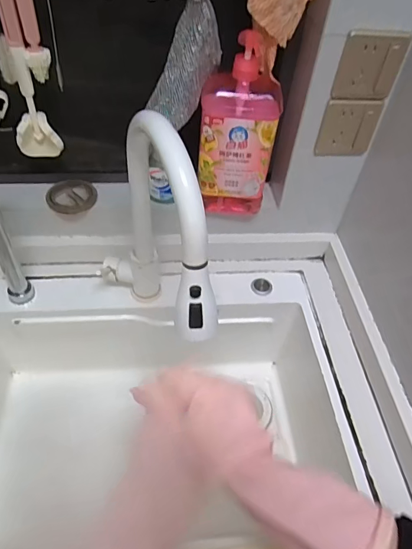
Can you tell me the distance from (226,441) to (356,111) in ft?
1.642

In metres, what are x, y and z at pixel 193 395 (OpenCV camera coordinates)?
(-0.011, 0.108, 0.374)

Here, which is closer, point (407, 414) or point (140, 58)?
point (407, 414)

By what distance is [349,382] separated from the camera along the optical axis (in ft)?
2.187

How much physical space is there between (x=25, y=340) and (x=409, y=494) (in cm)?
73.0

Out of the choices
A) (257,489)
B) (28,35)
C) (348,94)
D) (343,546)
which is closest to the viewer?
(343,546)

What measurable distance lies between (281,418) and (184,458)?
20.24 inches

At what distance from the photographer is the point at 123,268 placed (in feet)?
2.357

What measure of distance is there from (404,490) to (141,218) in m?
0.518

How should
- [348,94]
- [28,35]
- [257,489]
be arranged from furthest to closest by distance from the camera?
[348,94] → [28,35] → [257,489]

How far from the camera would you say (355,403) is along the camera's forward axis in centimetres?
64.7

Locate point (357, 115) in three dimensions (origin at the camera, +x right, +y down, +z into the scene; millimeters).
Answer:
(224, -235, 622)

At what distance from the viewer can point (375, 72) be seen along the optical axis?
22.57 inches

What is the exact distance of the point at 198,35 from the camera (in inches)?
22.17

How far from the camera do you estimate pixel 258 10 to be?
0.537 meters

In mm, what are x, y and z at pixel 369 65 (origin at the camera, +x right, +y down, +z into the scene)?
(221, -281, 567)

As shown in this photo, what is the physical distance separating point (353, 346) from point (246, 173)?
33.6 cm

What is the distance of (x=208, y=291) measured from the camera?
1.525ft

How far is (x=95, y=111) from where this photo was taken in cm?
71.7

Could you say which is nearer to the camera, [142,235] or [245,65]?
[245,65]

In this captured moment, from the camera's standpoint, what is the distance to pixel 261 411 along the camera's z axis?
2.837ft

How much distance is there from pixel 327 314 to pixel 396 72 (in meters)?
0.393

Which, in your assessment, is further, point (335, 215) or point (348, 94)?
point (335, 215)
